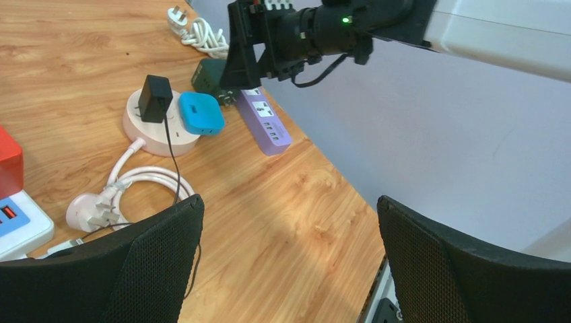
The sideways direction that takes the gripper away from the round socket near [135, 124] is right.
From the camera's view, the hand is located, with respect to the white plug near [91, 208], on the right.
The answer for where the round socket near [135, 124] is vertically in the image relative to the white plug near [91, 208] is up.
